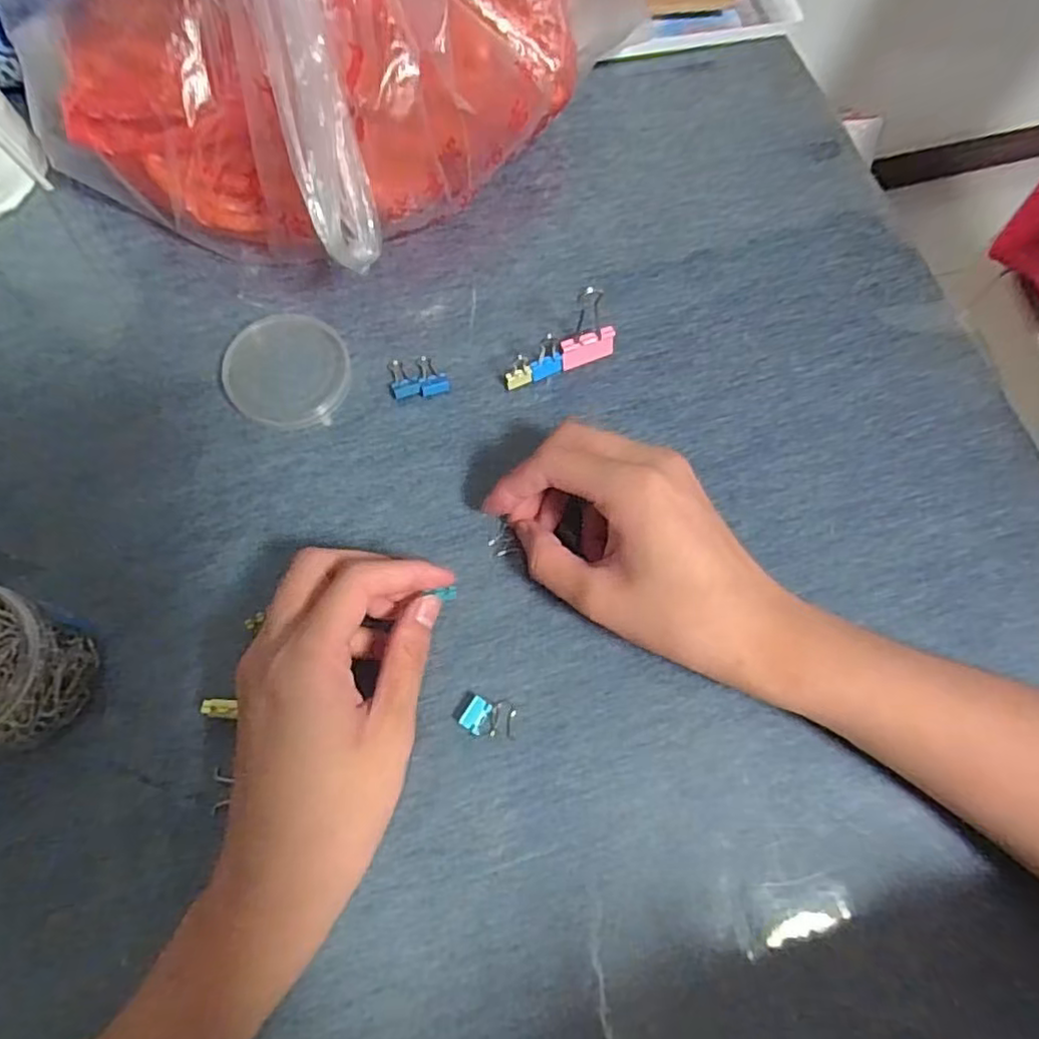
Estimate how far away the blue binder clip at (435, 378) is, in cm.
37.1
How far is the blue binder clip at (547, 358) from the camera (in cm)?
36.5
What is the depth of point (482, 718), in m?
0.306
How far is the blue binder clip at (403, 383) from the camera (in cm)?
36.9
